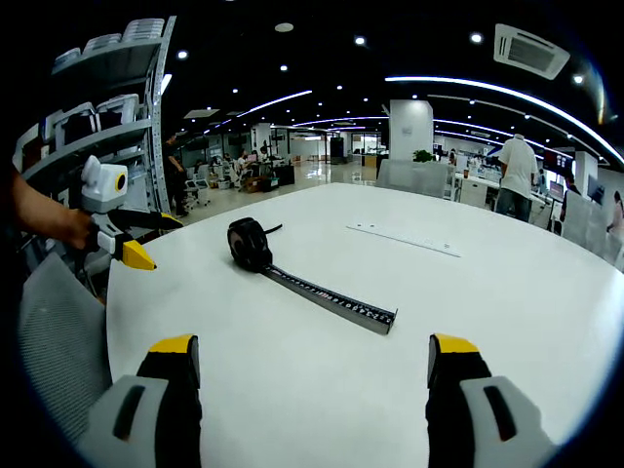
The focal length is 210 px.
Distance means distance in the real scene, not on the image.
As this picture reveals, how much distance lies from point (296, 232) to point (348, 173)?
475.2 cm

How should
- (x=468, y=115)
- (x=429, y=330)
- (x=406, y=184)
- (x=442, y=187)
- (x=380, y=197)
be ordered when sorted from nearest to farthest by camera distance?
(x=429, y=330), (x=380, y=197), (x=442, y=187), (x=406, y=184), (x=468, y=115)

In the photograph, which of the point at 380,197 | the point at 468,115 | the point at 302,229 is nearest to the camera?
the point at 302,229

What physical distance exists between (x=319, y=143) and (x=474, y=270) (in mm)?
5647

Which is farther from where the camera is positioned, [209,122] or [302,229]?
[209,122]

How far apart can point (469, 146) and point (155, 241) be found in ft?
23.630

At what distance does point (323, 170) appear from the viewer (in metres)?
5.072

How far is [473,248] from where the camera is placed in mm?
401

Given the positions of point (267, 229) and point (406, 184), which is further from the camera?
point (406, 184)

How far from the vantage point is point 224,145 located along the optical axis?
5.298m

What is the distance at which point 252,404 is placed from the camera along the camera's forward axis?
5.61 inches

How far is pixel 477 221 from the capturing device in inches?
22.56

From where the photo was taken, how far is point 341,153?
5.141m

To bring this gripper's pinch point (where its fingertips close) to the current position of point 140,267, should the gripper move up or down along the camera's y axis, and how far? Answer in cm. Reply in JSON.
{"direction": "up", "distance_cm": 3.2}

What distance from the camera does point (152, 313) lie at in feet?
0.775

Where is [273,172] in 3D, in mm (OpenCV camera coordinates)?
(-1015, -1660, 4742)

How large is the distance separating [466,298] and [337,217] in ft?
1.374

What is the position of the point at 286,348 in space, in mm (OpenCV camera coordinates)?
(-33, 122, 209)

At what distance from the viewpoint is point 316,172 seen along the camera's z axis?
507.7 cm

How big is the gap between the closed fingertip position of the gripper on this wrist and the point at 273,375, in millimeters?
103

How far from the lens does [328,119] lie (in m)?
5.200

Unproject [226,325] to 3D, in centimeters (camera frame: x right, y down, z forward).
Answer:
(-11.6, 11.1, 23.7)

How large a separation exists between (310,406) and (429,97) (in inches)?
237.29

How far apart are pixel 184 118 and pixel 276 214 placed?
19.233ft

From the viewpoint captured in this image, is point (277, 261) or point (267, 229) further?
point (267, 229)

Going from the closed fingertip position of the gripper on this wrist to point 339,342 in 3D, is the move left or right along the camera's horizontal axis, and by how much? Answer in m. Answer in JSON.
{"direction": "right", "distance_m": 0.024}

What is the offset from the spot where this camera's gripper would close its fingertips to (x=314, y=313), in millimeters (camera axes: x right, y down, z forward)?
(-5, 35, 136)
